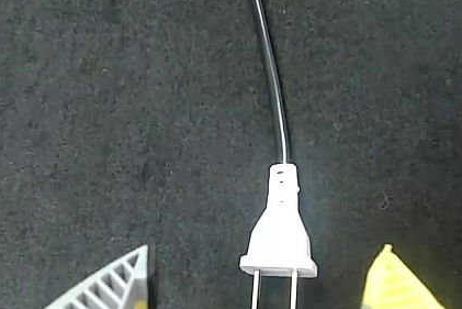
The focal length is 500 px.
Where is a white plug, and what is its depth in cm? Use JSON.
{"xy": [280, 242], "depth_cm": 16.6}
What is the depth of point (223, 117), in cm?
18.9
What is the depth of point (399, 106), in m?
0.185
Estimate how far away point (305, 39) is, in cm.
19.3
